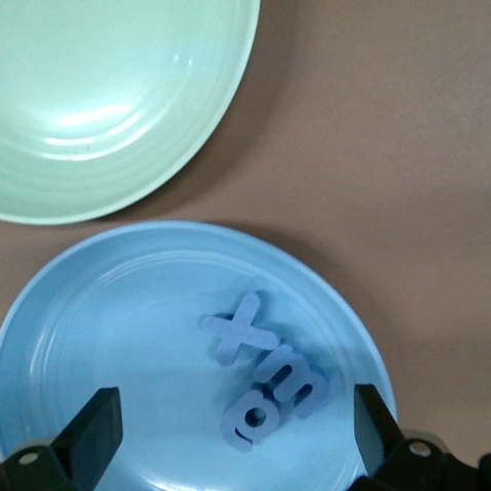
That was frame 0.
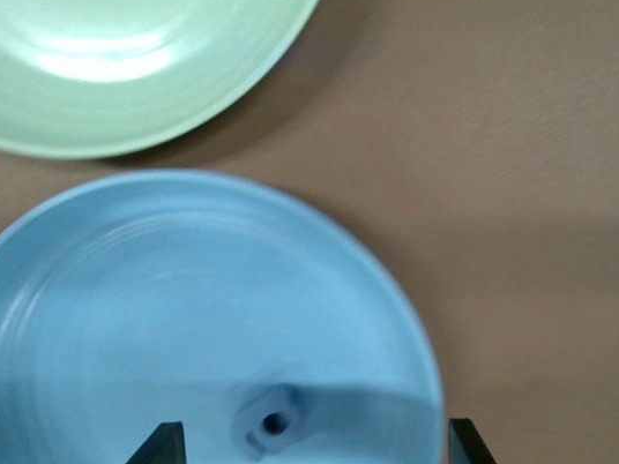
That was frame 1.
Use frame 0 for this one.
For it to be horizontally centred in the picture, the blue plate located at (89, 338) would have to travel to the right.
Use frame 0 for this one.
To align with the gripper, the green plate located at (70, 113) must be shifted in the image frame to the right.
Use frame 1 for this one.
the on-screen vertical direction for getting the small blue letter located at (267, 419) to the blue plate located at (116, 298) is up
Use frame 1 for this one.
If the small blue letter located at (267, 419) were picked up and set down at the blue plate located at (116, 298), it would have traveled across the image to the left.
